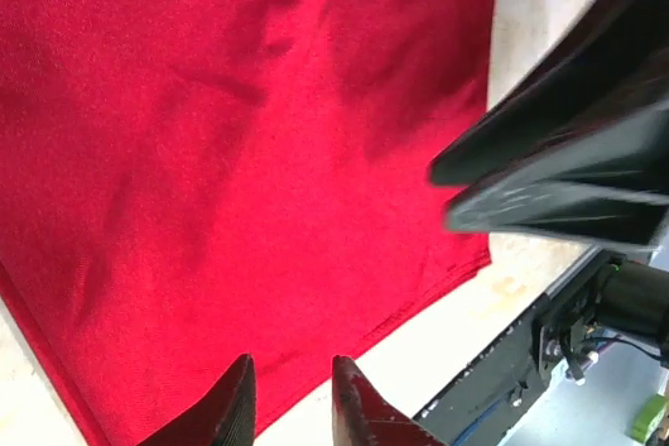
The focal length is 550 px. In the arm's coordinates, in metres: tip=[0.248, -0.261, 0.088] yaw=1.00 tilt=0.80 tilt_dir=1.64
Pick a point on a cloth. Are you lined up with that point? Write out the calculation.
Cloth: pixel (179, 147)
Where the gripper would land if it went straight down: (166, 287)
Error right in the picture ≈ 0.009 m
Error up in the picture ≈ 0.050 m
Picture right, in the arm's axes = (cos(yaw), sin(yaw)) = (cos(1.00), sin(1.00)) = (0.540, 0.841)
Picture up, in the arm's axes = (-sin(yaw), cos(yaw)) = (-0.841, 0.540)
Move = error right * picture right + error up * picture up = 0.009 * (0.540, 0.841) + 0.050 * (-0.841, 0.540) = (-0.037, 0.035) m
Goal = tip + move = (0.248, -0.261) + (-0.037, 0.035) = (0.211, -0.226) m
Distance to move = sqrt((-0.037)^2 + 0.035^2) = 0.051 m
Lined up (within 0.02 m)? 0.051 >= 0.02, so no
